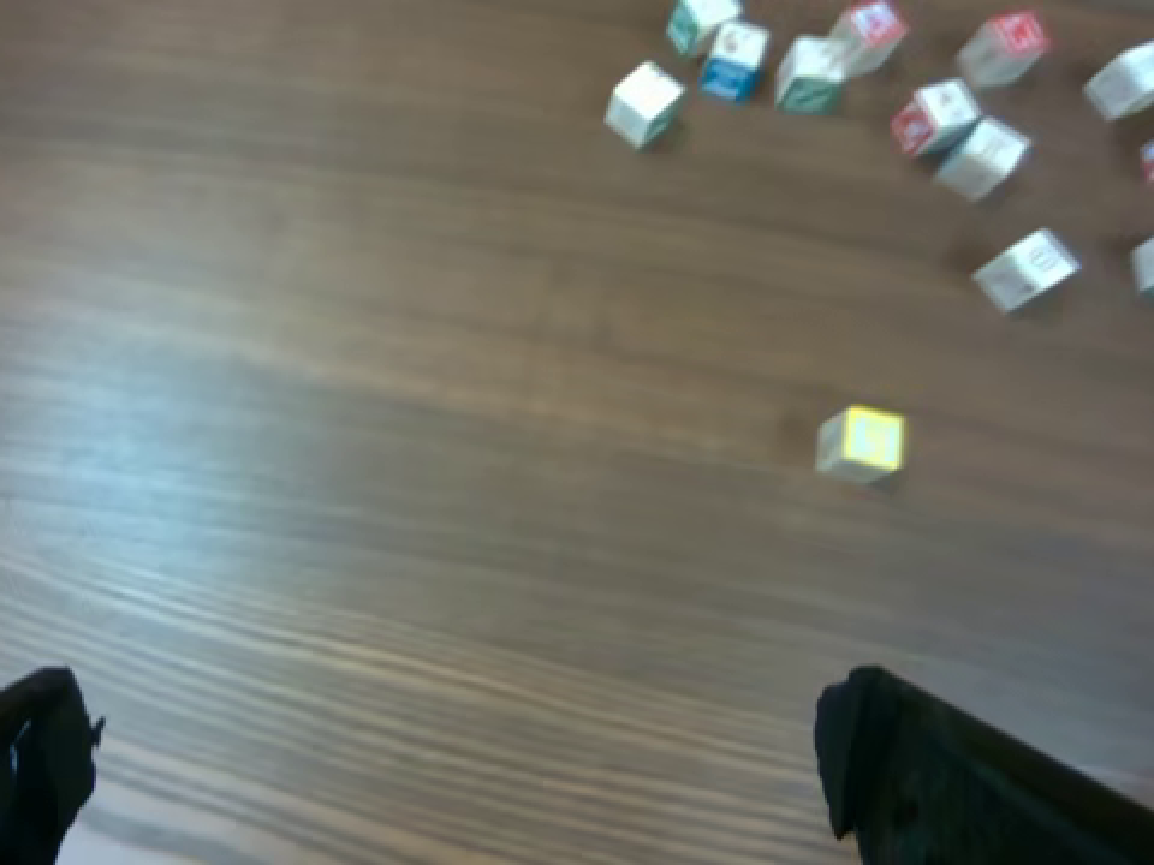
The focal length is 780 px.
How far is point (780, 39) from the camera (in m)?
0.522
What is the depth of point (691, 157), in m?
0.490
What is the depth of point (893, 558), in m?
0.417
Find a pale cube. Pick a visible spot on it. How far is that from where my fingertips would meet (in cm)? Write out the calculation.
Where the fingertips would meet: pixel (462, 710), depth ≈ 9.5 cm
Pale cube: pixel (645, 97), depth ≈ 46.8 cm
Ahead = object depth − fingertip depth = 46.8 − 9.5 = 37.3 cm
Right of the fingertips ≈ 10.7 cm
Down from the fingertips ≈ -23.7 cm
Straight-line distance = √(ahead² + right² + down²) = √(37.3² + 10.7² + (-23.7)²) = 45.5 cm
